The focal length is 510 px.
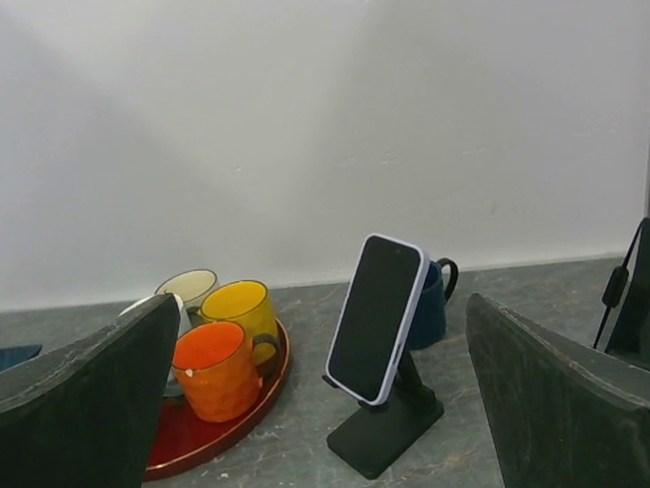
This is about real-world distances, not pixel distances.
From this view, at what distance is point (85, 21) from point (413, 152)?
1.655 feet

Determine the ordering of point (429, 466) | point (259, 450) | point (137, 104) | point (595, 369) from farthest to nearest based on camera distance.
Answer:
point (137, 104) > point (259, 450) > point (429, 466) > point (595, 369)

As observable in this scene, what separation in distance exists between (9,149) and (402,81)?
647 millimetres

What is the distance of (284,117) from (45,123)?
39.1 centimetres

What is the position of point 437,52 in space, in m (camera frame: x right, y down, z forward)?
(0.148, -0.251, 0.665)

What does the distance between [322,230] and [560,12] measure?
0.442 metres

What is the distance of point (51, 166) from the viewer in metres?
0.839

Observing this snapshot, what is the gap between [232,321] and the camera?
0.612m

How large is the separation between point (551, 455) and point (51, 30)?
0.849 metres

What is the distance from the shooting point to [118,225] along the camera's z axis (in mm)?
872

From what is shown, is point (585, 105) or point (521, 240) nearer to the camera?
point (585, 105)

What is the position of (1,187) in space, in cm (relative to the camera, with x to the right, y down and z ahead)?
(-55.8, -9.7, 87.5)

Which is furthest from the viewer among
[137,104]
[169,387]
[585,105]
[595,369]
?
[137,104]

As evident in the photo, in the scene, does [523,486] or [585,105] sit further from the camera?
[585,105]

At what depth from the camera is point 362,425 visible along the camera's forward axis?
53.6 cm

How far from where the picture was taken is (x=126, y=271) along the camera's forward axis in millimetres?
914

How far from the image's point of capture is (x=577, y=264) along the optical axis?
0.719 meters

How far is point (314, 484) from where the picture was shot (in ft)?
1.618

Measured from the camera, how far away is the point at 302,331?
2.347ft

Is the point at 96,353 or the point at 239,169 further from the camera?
the point at 239,169

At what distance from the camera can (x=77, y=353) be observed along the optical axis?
100 mm

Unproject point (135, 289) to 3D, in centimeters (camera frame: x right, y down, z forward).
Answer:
(-34.4, 8.3, 92.9)

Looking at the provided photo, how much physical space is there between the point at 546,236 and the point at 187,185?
557 mm
